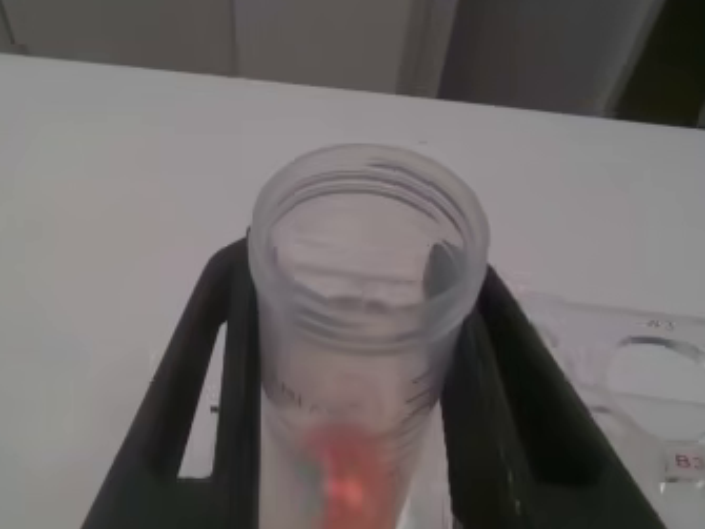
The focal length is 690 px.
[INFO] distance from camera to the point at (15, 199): 26.7 centimeters
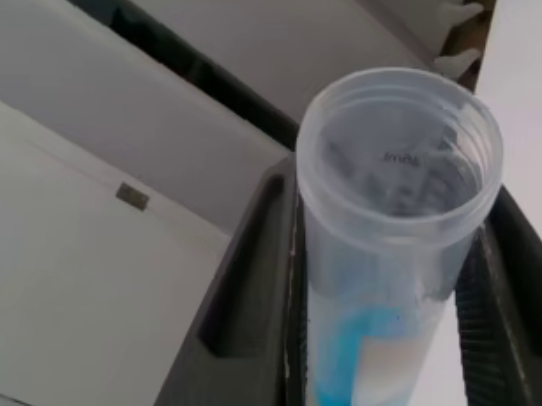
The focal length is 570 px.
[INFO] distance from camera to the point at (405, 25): 206.2 centimeters
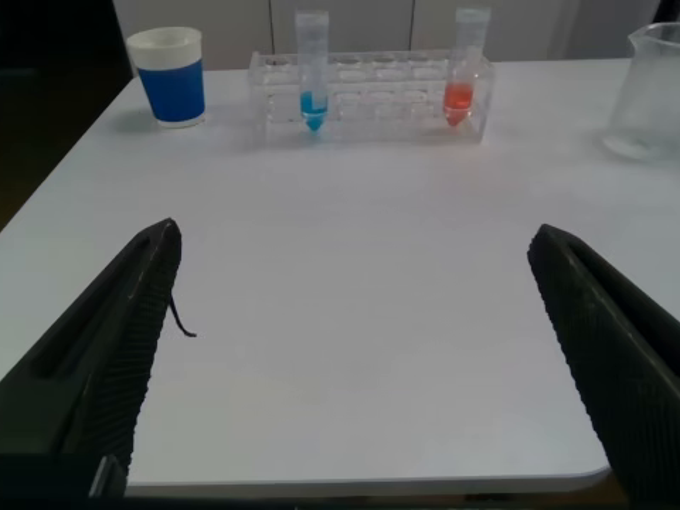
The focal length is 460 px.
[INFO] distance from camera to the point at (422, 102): 46.8 centimeters
